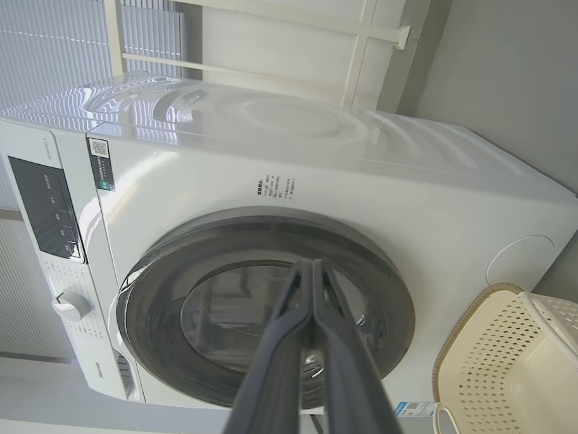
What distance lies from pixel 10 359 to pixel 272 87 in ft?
5.87

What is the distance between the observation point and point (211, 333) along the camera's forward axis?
0.55m

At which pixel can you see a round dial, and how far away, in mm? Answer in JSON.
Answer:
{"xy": [71, 304], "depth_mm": 491}

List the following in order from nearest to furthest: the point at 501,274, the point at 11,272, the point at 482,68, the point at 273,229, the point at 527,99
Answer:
the point at 273,229 < the point at 501,274 < the point at 527,99 < the point at 482,68 < the point at 11,272

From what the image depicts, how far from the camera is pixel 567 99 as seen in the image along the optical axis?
471 mm

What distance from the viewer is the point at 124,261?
0.45 metres

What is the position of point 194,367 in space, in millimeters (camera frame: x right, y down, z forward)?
(-167, 268, 554)

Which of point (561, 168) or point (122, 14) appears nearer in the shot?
point (561, 168)

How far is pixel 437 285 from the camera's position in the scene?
472 millimetres

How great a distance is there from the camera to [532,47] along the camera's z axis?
1.829 ft

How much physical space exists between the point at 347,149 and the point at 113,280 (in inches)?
15.37

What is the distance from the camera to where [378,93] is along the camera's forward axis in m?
1.09

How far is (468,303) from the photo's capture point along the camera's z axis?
493 mm

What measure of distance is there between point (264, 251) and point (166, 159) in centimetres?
16.1

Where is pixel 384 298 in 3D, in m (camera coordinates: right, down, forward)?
(0.133, 0.113, 0.426)

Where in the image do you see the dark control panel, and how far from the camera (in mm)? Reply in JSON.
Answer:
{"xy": [47, 210], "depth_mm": 412}

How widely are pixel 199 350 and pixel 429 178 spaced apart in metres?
0.47

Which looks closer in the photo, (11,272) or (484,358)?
(484,358)

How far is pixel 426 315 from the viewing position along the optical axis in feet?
1.68
